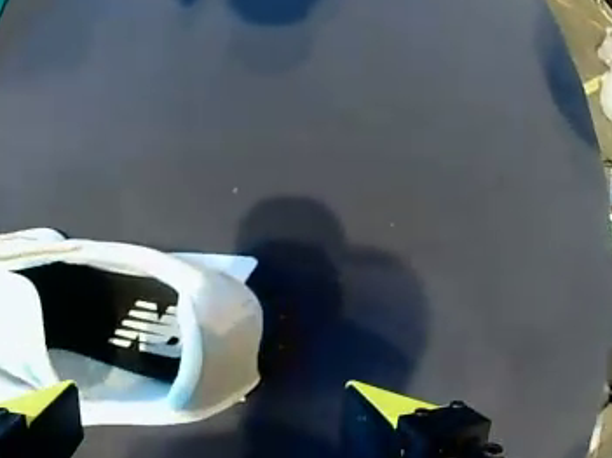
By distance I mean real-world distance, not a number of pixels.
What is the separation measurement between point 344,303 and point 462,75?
0.707 feet

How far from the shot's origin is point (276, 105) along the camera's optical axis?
25.9cm

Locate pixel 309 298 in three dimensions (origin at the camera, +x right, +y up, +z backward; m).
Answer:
(0.003, -0.045, -0.239)

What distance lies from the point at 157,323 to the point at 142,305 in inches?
0.53

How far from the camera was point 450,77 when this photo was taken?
27.7cm

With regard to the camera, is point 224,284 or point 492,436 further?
point 492,436

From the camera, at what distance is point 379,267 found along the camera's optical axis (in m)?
0.246

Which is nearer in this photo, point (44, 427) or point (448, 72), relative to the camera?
point (44, 427)

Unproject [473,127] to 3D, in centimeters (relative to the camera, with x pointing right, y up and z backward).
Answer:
(14.0, 8.1, -27.1)

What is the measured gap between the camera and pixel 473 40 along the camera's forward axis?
0.288 m

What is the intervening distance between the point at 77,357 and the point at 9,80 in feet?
0.905

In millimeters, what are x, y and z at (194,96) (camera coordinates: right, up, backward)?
(-79, 101, -255)

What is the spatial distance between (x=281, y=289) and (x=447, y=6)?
30.6cm

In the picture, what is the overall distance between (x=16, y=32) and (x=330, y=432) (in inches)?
18.51

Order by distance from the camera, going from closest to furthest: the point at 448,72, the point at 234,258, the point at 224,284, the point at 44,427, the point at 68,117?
the point at 44,427 → the point at 224,284 → the point at 234,258 → the point at 68,117 → the point at 448,72

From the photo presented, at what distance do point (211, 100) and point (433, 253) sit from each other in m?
0.193

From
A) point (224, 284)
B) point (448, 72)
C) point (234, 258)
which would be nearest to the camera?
point (224, 284)

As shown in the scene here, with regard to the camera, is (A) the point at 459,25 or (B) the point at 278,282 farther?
(A) the point at 459,25

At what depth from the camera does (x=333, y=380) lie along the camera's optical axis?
0.759ft

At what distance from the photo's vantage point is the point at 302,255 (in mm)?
243

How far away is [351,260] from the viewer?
24.5 cm

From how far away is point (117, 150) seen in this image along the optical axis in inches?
9.58

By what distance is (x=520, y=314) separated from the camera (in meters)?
0.251
